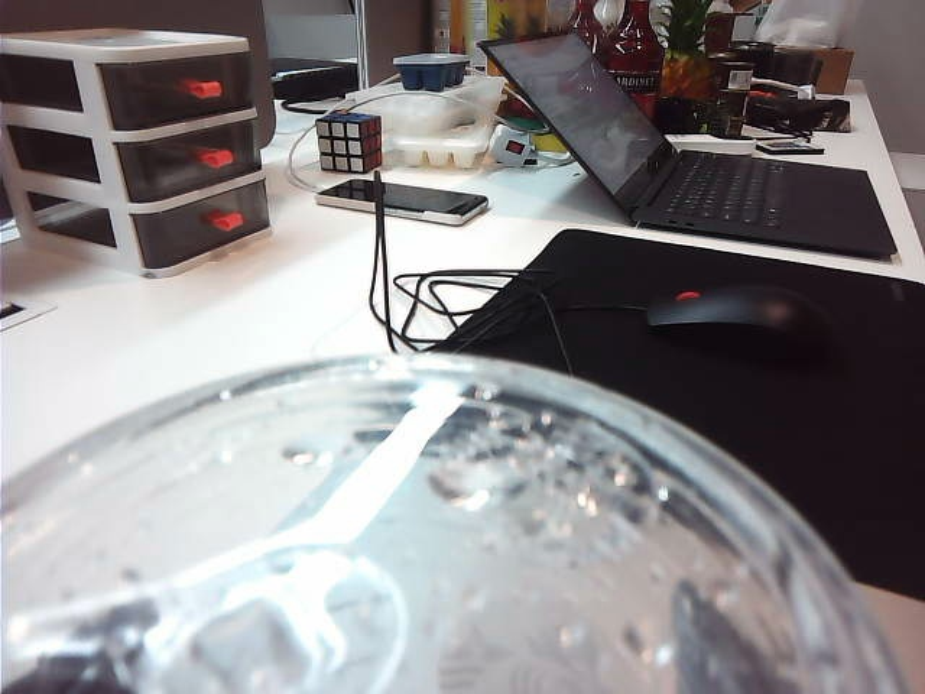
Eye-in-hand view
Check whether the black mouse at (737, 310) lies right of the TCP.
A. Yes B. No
A. Yes
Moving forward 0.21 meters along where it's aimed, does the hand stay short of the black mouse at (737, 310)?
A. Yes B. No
A. Yes
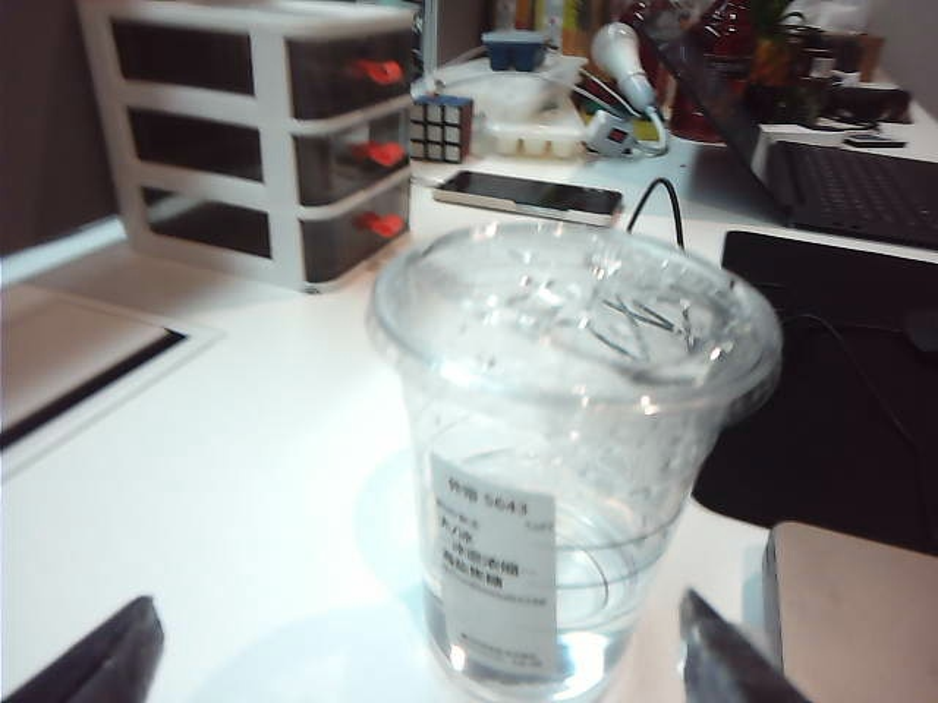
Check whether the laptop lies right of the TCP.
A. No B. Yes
B. Yes
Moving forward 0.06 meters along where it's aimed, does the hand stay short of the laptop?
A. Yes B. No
A. Yes
